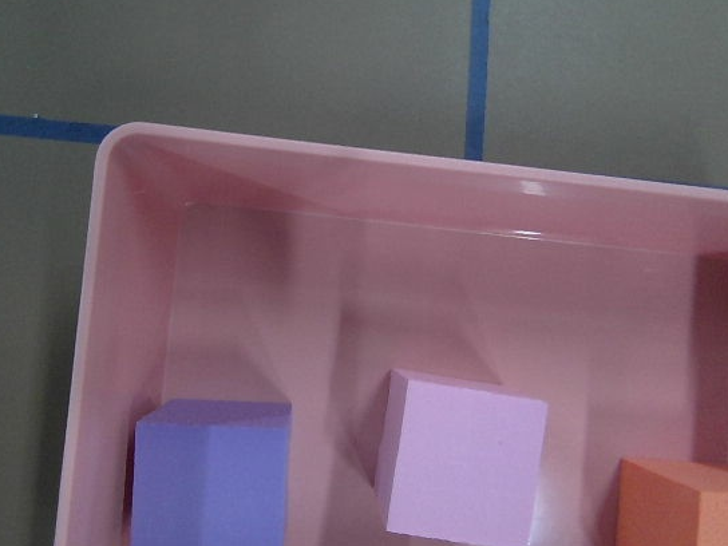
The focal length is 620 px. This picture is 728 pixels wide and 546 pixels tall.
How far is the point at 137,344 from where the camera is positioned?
0.875 feet

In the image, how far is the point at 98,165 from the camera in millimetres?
217

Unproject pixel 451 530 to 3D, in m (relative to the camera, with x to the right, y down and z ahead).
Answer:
(0.037, 0.109, 0.260)

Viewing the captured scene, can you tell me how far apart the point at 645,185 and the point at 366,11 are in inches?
6.97

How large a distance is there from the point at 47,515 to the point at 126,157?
7.69 inches

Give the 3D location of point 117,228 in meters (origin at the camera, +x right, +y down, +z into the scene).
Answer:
(-0.093, -0.017, 0.231)

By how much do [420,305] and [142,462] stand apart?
15.4 cm

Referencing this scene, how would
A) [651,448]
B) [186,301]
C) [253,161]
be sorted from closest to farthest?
[253,161] → [186,301] → [651,448]

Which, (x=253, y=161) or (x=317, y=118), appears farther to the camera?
(x=317, y=118)

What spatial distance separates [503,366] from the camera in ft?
1.080

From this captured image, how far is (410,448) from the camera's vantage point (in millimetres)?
261

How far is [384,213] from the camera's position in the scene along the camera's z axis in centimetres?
31.1

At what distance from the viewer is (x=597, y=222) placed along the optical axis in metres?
0.292

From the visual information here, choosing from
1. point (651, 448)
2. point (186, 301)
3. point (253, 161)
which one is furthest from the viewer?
point (651, 448)

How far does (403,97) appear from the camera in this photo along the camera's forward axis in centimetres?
33.2

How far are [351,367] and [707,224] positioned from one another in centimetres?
17.8

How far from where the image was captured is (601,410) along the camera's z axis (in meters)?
0.334

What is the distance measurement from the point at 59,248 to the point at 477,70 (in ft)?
0.776

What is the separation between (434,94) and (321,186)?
104mm

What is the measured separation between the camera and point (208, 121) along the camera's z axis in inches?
12.66

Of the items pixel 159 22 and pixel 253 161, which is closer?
pixel 253 161

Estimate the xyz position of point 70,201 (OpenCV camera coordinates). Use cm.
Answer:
(-14.9, -3.6, 31.2)

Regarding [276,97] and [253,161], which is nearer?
[253,161]
